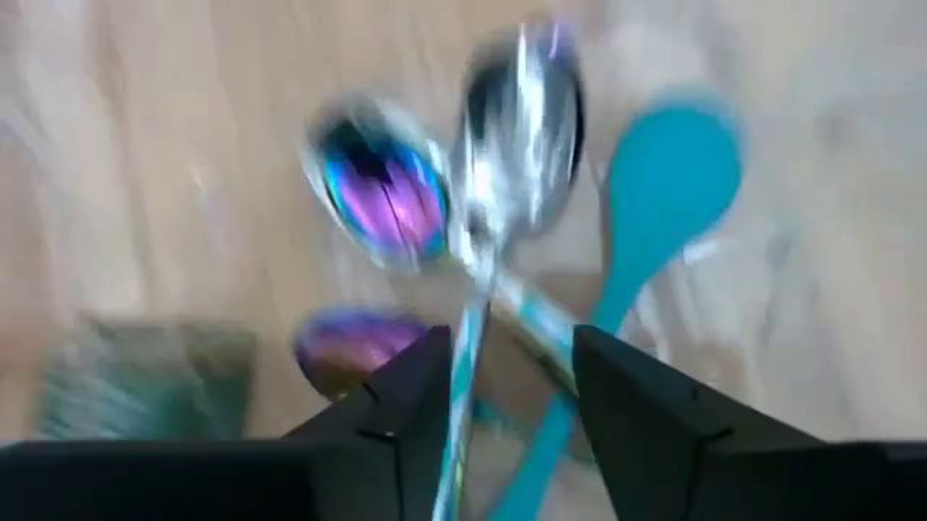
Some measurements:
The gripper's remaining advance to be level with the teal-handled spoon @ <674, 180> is 1.5 inches.
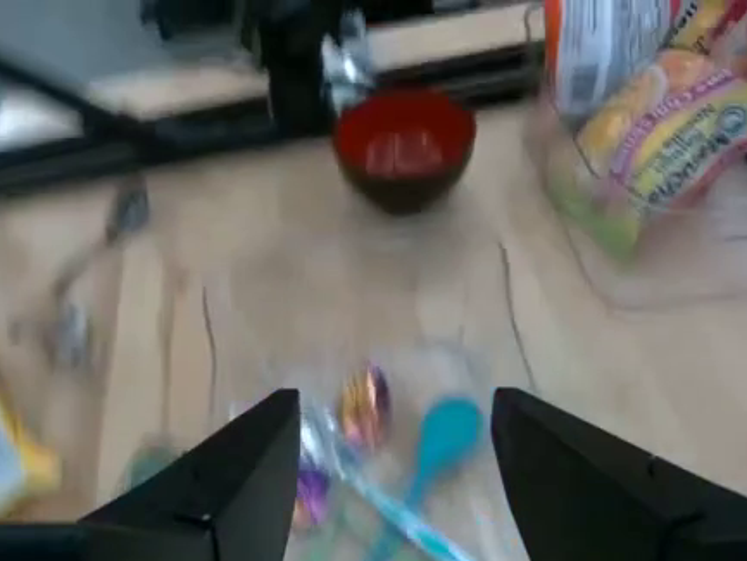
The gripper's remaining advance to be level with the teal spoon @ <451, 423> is 7.9 inches.
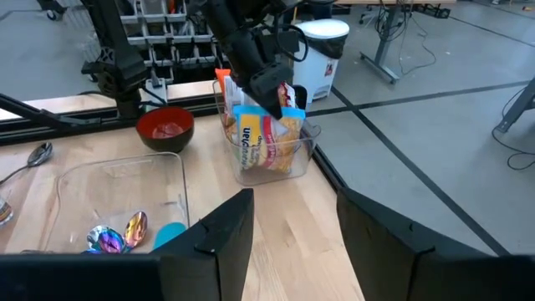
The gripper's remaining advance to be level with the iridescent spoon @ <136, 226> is 9.9 inches.
